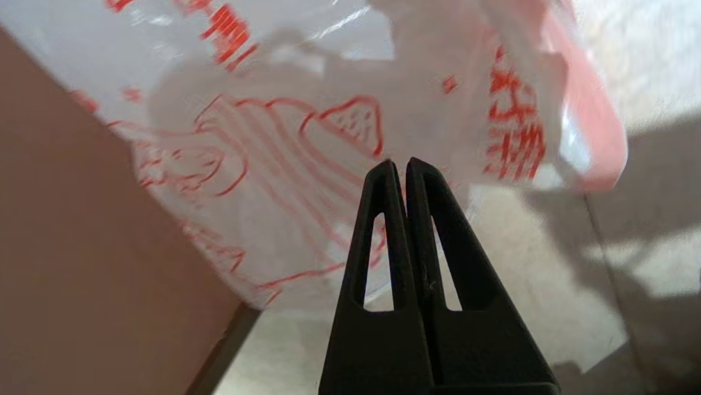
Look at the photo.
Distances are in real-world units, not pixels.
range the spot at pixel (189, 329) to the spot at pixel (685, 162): 377 millimeters
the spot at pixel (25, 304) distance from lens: 273 millimeters
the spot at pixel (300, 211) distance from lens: 298 millimeters
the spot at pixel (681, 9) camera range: 228 millimeters
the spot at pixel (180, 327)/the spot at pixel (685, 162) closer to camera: The spot at pixel (685, 162)
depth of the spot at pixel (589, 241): 329 millimeters
